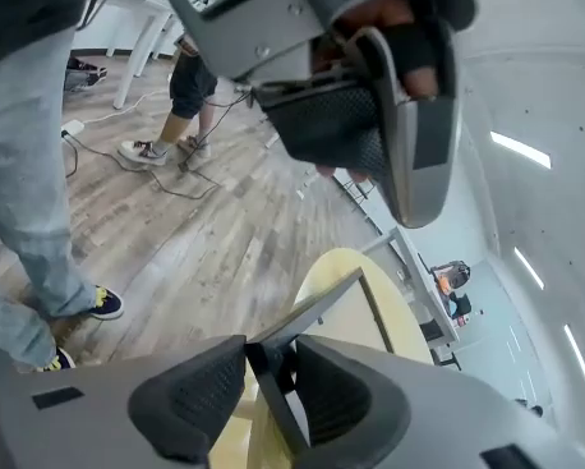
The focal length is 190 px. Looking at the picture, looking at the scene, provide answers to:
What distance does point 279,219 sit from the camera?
1.686m

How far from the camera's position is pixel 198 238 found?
966mm

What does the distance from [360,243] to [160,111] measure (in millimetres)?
3188

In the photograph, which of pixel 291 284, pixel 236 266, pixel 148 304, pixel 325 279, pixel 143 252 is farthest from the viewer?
pixel 291 284

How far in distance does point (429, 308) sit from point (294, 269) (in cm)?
91.5

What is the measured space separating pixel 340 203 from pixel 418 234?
265.4 centimetres

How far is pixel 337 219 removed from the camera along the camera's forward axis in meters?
2.938

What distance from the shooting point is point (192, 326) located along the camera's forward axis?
0.694m

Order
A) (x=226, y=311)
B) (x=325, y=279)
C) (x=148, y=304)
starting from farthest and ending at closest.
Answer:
(x=226, y=311)
(x=148, y=304)
(x=325, y=279)

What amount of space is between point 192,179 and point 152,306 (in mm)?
872

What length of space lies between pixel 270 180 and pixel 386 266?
2887mm

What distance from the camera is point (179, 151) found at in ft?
4.036

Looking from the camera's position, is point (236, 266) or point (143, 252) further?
point (236, 266)

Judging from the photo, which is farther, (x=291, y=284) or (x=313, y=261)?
(x=313, y=261)

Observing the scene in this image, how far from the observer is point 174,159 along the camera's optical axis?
114.5 centimetres

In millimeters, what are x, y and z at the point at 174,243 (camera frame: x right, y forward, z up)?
(-575, 839, -41)

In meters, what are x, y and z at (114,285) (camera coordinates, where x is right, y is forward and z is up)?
(-0.672, 0.542, -0.192)

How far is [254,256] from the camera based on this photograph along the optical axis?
121.1 centimetres

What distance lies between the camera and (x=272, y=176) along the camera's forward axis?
2.106 metres

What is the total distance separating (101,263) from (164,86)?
221.1cm

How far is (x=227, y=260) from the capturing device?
1.034m

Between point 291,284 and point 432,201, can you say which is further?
point 291,284

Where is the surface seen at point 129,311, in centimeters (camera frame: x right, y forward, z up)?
(-60.0, 54.1, -28.5)
